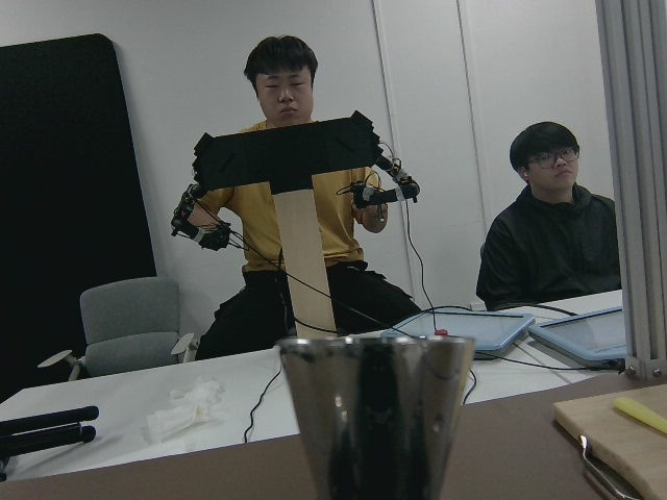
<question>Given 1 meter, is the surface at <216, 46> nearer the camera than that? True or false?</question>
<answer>false</answer>
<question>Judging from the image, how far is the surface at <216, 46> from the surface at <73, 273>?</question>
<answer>125.6 centimeters</answer>
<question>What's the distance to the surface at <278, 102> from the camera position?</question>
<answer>141.7 centimeters</answer>
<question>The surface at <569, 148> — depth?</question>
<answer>149.9 centimeters</answer>
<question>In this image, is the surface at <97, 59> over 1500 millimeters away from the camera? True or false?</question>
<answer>true</answer>
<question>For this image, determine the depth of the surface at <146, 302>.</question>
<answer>214.3 centimeters</answer>
